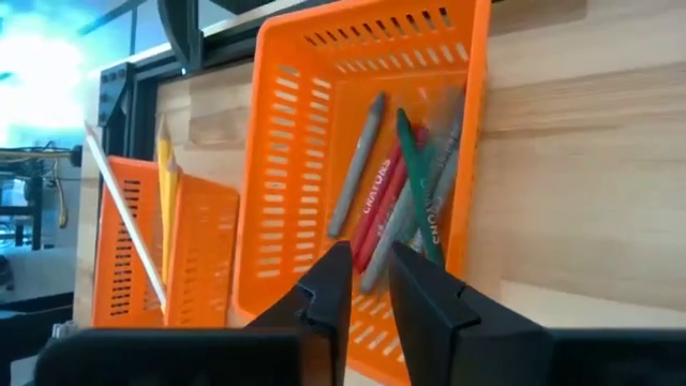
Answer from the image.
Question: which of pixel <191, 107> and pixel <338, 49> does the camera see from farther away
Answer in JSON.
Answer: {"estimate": "pixel <191, 107>"}

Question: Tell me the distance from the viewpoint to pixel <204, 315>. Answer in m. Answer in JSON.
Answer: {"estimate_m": 0.253}

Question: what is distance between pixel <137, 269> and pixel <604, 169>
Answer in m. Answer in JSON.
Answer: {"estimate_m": 0.336}

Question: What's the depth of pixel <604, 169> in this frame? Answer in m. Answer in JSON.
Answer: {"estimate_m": 0.141}

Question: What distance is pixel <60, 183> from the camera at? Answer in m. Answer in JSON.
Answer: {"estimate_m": 2.796}

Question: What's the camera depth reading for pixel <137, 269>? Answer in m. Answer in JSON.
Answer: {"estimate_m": 0.303}

